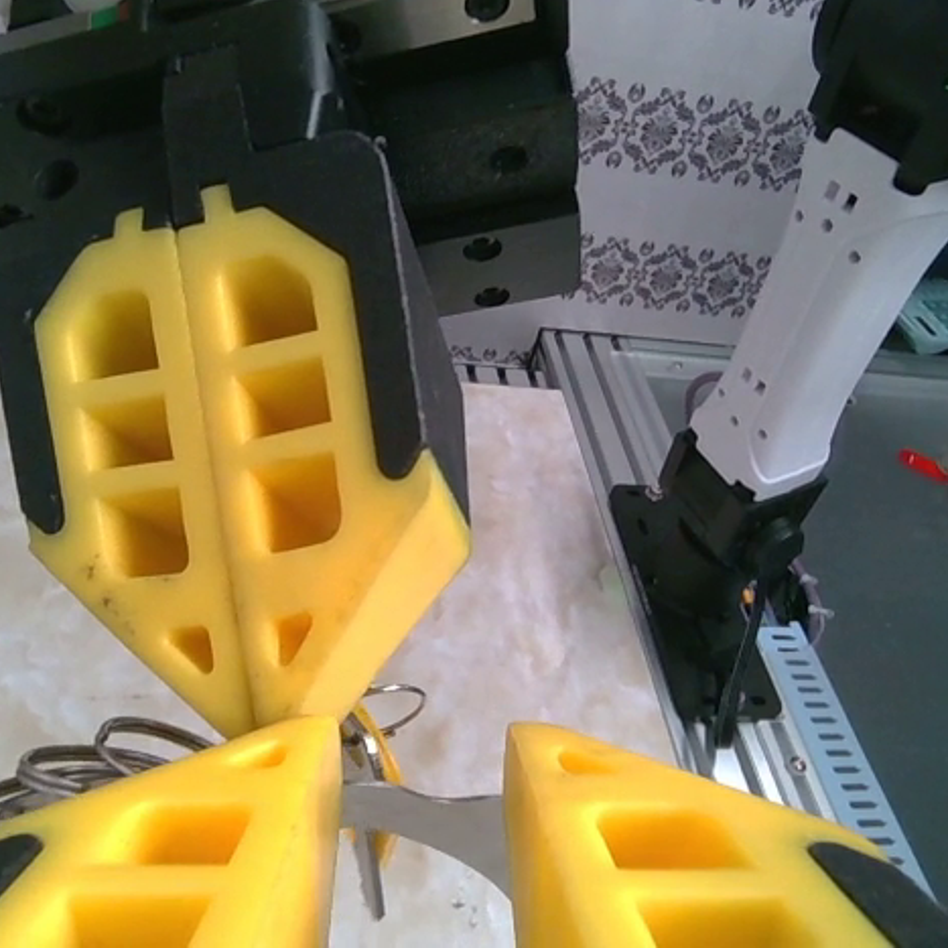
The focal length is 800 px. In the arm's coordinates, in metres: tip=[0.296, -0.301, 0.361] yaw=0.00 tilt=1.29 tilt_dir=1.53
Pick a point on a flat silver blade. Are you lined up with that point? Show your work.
Flat silver blade: at (429, 819)
Spot straight below the gripper: below the image
Offset right in the image ~ 0.005 m
Offset up in the image ~ 0.006 m
Image right, in the arm's axes = (cos(yaw), sin(yaw)) = (cos(0.00), sin(0.00)) = (1.000, 0.000)
Image up, in the arm's axes = (-sin(yaw), cos(yaw)) = (0.000, 1.000)
Move = offset right * image right + offset up * image up = 0.005 * (1.000, 0.000) + 0.006 * (0.000, 1.000) = (0.005, 0.006) m
Goal = tip + move = (0.296, -0.301) + (0.005, 0.006) = (0.301, -0.295) m
Distance to move = sqrt(0.005**2 + 0.006**2) = 0.008 m
Lined up (within 0.02 m)? 0.008 < 0.02, so yes
